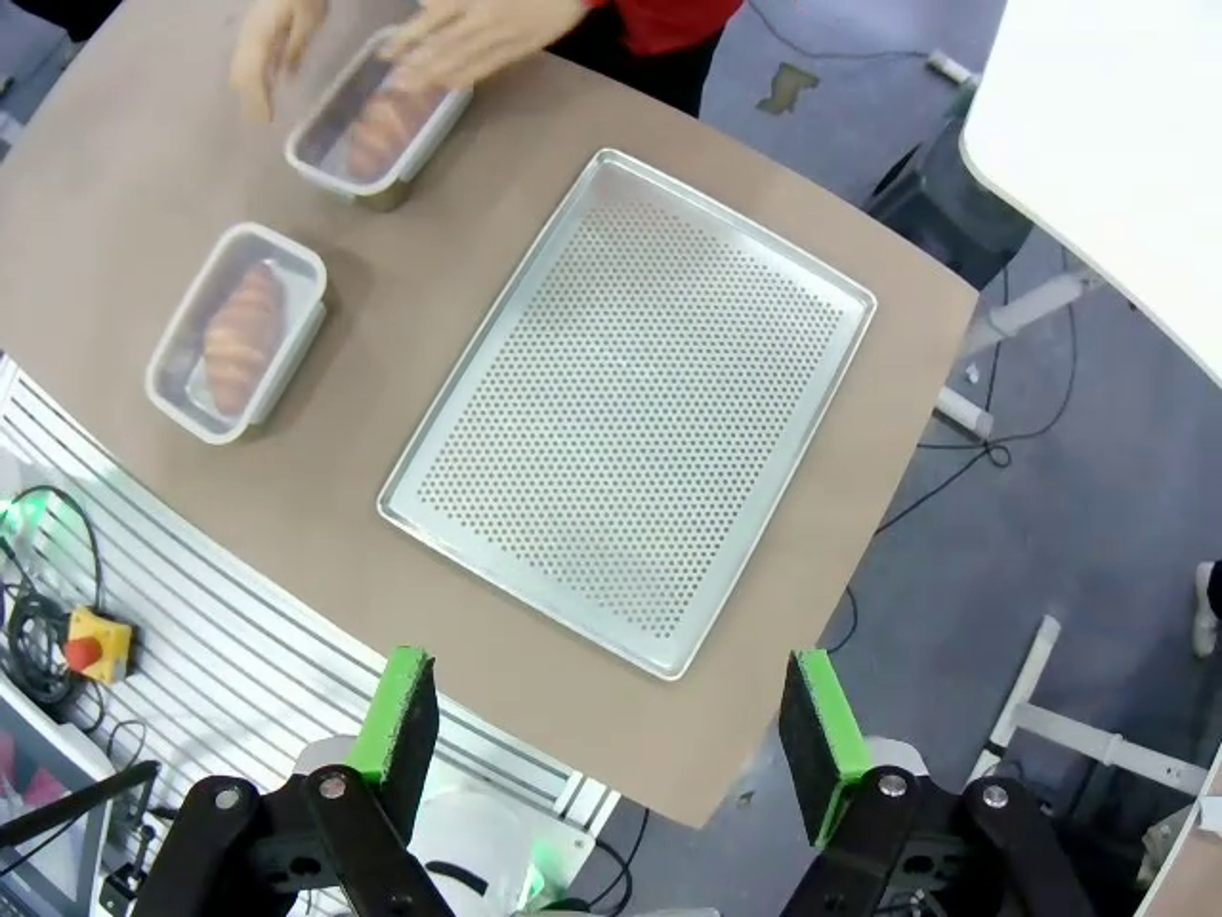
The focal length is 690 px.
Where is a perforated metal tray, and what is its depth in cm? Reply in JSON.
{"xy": [631, 409], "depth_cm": 61.0}
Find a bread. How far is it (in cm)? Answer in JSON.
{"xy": [241, 329], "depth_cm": 57.4}
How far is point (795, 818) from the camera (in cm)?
145.8
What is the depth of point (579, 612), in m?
0.591
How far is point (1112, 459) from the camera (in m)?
1.546
